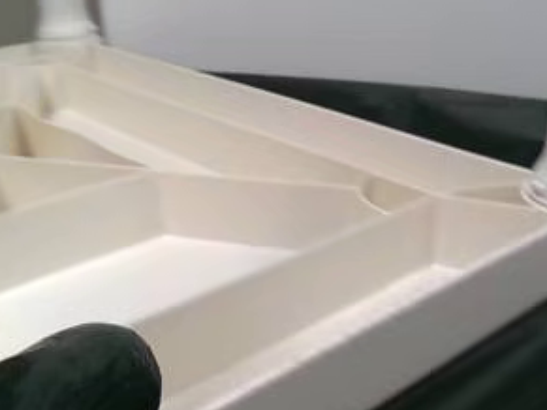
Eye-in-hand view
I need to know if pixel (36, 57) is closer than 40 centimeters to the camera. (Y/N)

N

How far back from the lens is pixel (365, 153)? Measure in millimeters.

about 398 millimeters

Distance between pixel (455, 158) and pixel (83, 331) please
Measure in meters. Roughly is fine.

about 0.29 meters

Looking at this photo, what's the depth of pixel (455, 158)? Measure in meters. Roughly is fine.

about 0.36 meters

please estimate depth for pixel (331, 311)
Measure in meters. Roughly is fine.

about 0.31 meters

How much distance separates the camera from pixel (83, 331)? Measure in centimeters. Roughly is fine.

about 10 centimeters

